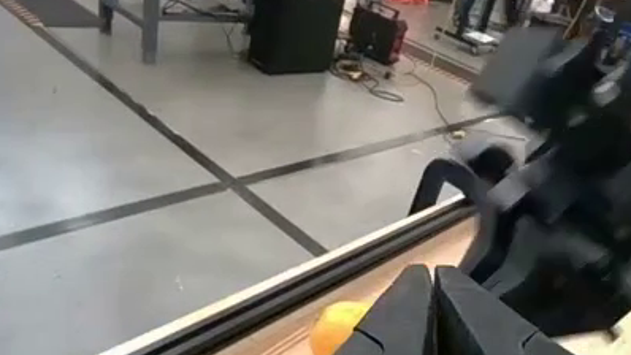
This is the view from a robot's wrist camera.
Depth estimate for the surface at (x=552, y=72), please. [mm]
161 millimetres.
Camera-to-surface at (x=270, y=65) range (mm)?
3746 millimetres.
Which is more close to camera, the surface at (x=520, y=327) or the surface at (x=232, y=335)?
The surface at (x=520, y=327).
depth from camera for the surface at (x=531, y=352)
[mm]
63 millimetres.
